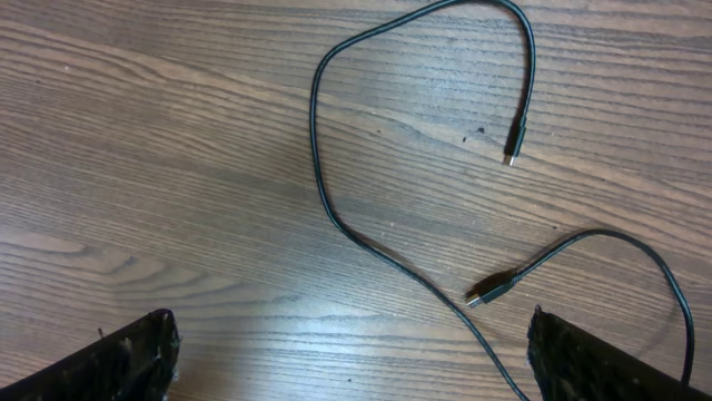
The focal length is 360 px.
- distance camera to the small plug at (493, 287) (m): 0.296
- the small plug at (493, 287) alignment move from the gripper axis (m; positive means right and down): [+0.112, +0.122]
